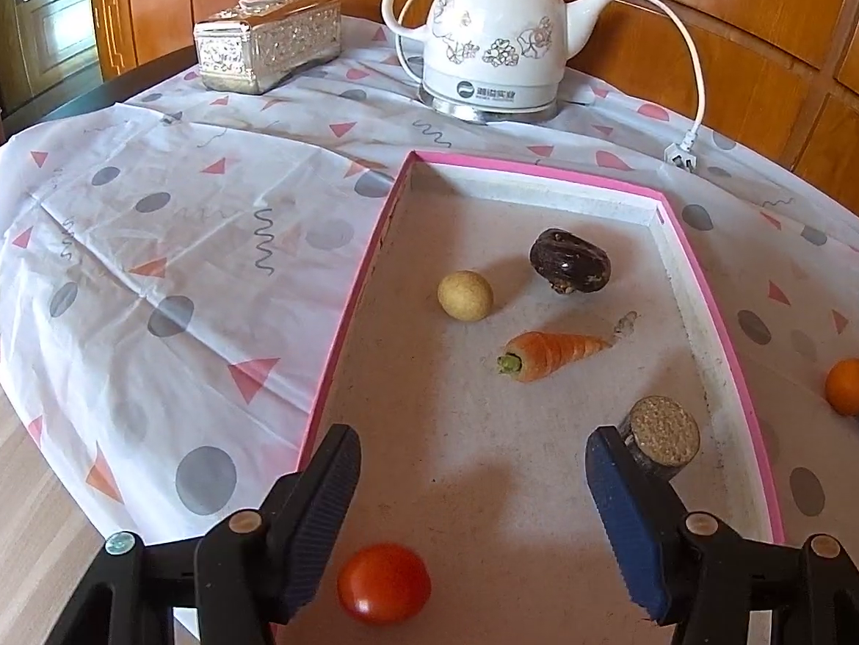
If a sorter got both items wrong, which would it have put in the 'small' bin: the red tomato at (384, 581) or the silver tissue box at (268, 41)? The silver tissue box
In a swap of the carrot and the red tomato at (384, 581), is the carrot's trip across the image toward the right or left? Left
To centre the silver tissue box at (268, 41) in the photo, should the silver tissue box at (268, 41) be slid right or left, as seen from the camera? Right
Sliding the dark brown fruit at (569, 261) straight sideways out of the frame, which way is the longer trip, right or left? Left
Looking from the bottom of the picture upward, is the white kettle seen later than the dark brown fruit at (569, 261)? Yes
If a camera's view just spans the red tomato at (384, 581), would the silver tissue box at (268, 41) at that same distance fit inside it too? No
